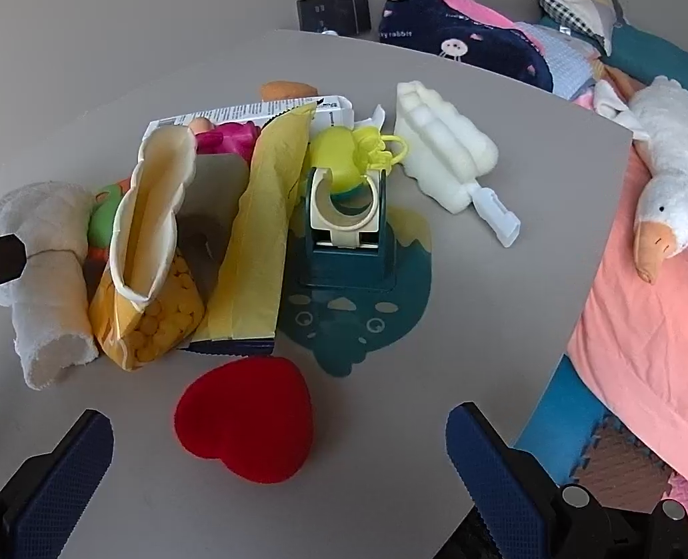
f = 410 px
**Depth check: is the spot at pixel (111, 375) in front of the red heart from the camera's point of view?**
No

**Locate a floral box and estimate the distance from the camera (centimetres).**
I'd need a view that shows the floral box, and this one doesn't.

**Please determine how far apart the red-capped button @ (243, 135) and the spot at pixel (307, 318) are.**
I can't find the red-capped button in this picture.

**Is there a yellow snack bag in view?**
Yes

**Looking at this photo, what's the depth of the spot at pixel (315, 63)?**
39.5 cm

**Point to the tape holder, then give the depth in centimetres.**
(348, 229), 16.1 cm

